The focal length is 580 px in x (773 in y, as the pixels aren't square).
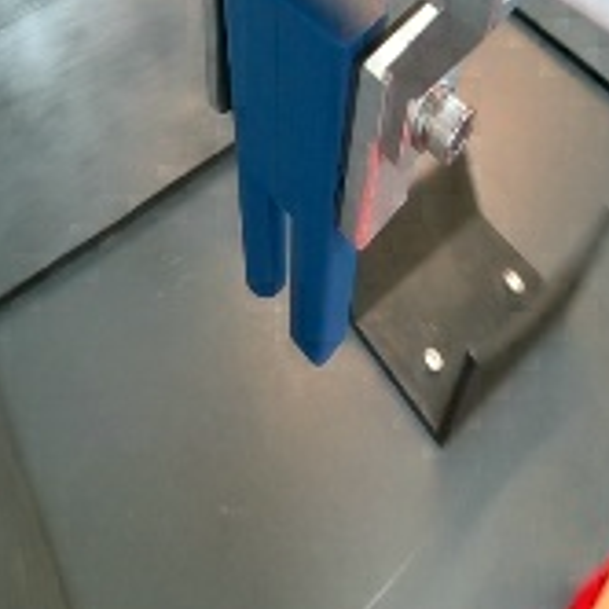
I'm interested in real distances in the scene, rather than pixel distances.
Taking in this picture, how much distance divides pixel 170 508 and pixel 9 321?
151 millimetres

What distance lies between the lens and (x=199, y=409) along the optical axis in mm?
350

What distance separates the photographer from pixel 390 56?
0.10 metres

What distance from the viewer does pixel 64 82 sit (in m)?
0.38

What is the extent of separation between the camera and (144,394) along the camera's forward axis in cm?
35.3

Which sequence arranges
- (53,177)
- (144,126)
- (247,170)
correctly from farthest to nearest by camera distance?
1. (144,126)
2. (53,177)
3. (247,170)

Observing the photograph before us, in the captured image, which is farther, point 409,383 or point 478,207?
point 478,207

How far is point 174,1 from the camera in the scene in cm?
40.8

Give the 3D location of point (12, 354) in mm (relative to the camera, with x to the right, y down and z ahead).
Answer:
(-188, 24, 360)

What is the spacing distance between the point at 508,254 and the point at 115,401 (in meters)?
0.27

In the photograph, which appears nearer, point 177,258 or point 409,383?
point 409,383

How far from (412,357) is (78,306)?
0.722 ft

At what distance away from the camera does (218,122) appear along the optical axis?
16.91 inches

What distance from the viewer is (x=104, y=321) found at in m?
0.37

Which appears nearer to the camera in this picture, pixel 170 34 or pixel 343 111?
pixel 343 111

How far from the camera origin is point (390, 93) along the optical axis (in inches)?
4.14

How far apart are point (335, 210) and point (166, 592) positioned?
22.9 centimetres

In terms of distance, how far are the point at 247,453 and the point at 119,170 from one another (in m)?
0.18

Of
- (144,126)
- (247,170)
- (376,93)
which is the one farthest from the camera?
(144,126)

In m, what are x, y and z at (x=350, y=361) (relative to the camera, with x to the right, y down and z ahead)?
(0.029, 0.027, 0.370)

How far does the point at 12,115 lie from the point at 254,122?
29.5 centimetres

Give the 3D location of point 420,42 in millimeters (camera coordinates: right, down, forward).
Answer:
(21, -36, 104)

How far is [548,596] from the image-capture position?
0.32 metres
